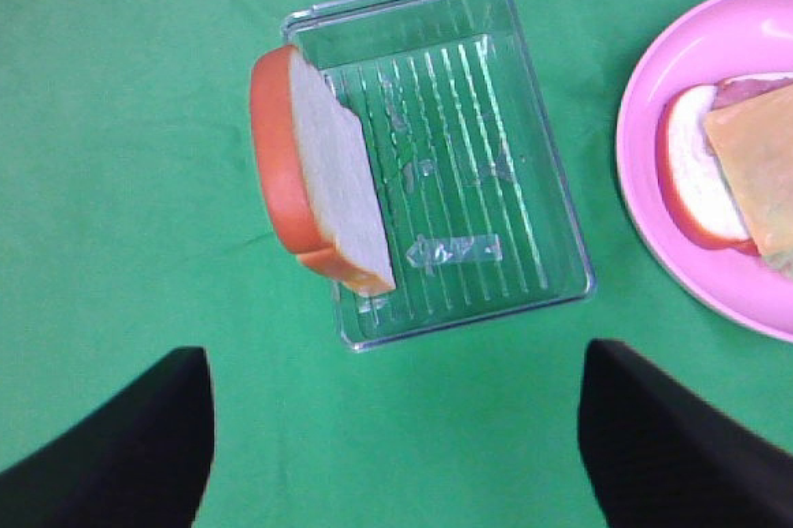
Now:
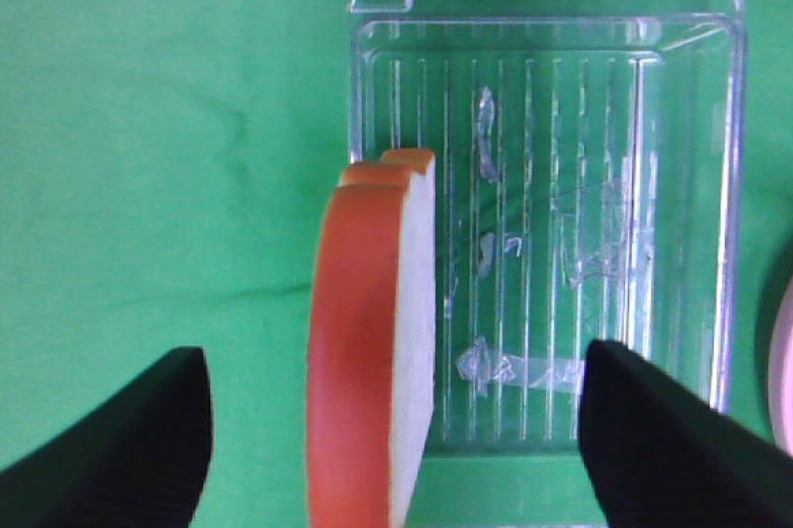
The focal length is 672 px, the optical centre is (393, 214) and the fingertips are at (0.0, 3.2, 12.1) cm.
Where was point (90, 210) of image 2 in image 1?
[148, 210]
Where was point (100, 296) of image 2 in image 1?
[159, 263]
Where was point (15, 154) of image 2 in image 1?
[95, 186]
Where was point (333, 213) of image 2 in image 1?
[253, 75]
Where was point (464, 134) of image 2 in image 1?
[378, 104]
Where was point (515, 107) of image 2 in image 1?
[408, 84]
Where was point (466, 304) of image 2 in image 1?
[404, 215]
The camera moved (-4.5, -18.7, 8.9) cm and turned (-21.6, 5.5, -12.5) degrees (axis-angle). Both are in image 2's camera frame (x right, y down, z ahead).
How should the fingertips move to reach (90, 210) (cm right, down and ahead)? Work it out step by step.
Same point in image 1: (148, 210)
Lens distortion: small
Without the rotation = (148, 210) rotated by (21.6, -5.5, 12.5) degrees = (82, -132)
Shift in y = -132 - 210 = -342 px
Pixels from centre = -132 - 214 = -346 px
Depth = (focal length · move down - pixels from centre · move ahead) / shift = (672 · (-18.7) - (-346) · 8.9) / (-342) = (-12566.4 - (-3079.4)) / (-342) = -9487 / (-342) = 27.7 cm
Right of the camera = (x - centre x) · depth / focal length = (90 - 393) · 27.7 / 672 = -12.5 cm
Down from the camera = (y - centre y) · depth / focal length = (210 - 214) · 27.7 / 672 = -0.2 cm
From the fingertips = (right, down, depth) - fingertips = (-12.5, -0.2, 27.7) - (0.0, 3.2, 12.1) = (-12.5, -3.4, 15.6) cm
If I closed now, would that point be between the fingertips? no
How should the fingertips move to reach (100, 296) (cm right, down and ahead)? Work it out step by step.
Same point in image 1: (159, 263)
Lens distortion: small
Without the rotation = (159, 263) rotated by (21.6, -5.5, 12.5) degrees = (90, -65)
Shift in y = -65 - 296 = -361 px
Pixels from centre = -65 - 214 = -279 px
Depth = (focal length · move down - pixels from centre · move ahead) / shift = (672 · (-18.7) - (-279) · 8.9) / (-361) = (-12566.4 - (-2483.1)) / (-361) = -10083.3 / (-361) = 27.9 cm
Right of the camera = (x - centre x) · depth / focal length = (100 - 393) · 27.9 / 672 = -12.2 cm
Down from the camera = (y - centre y) · depth / focal length = (296 - 214) · 27.9 / 672 = 3.4 cm
From the fingertips = (right, down, depth) - fingertips = (-12.2, 3.4, 27.9) - (0.0, 3.2, 12.1) = (-12.2, 0.2, 15.8) cm
If I closed now, would that point be between the fingertips? no
